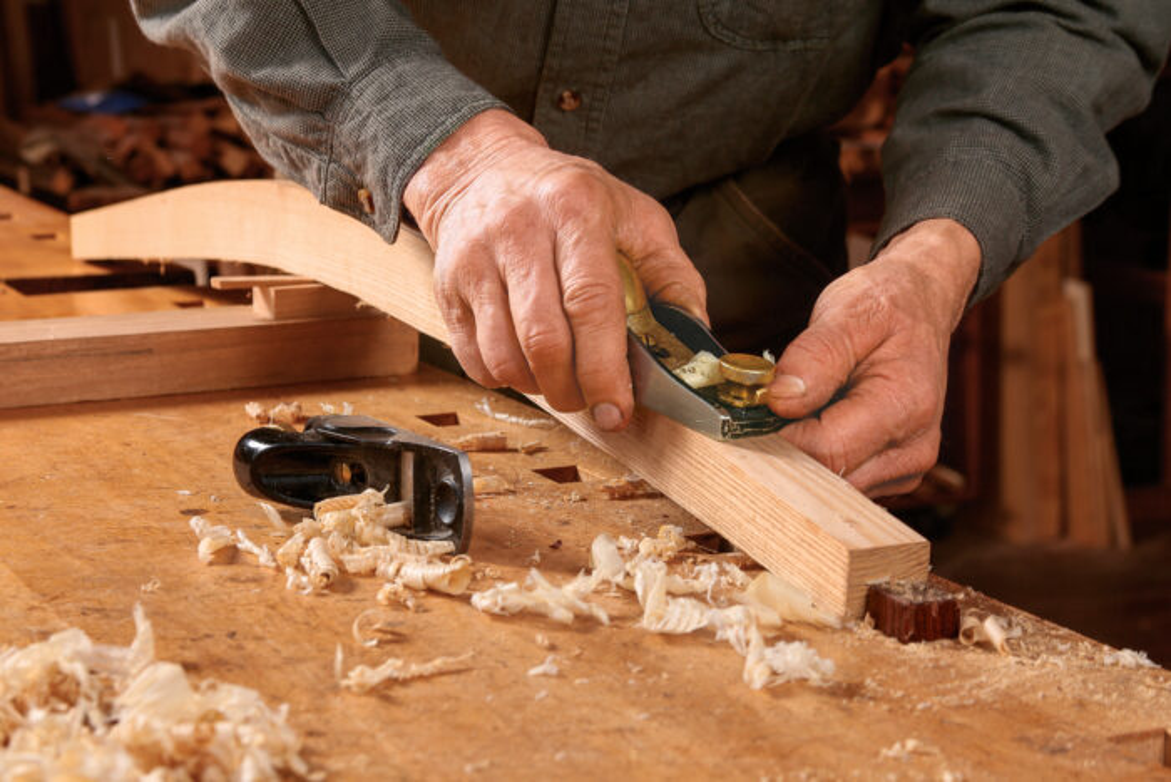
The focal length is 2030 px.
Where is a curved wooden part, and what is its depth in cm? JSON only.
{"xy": [654, 449], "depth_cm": 120.5}
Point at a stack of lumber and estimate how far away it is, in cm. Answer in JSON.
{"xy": [1056, 409], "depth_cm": 270.5}
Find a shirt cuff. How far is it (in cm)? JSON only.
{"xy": [393, 136], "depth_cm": 124.6}
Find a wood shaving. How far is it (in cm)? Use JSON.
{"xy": [539, 600], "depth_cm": 106.1}
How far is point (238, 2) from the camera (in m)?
1.290
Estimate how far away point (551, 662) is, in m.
1.007
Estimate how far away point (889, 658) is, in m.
1.029
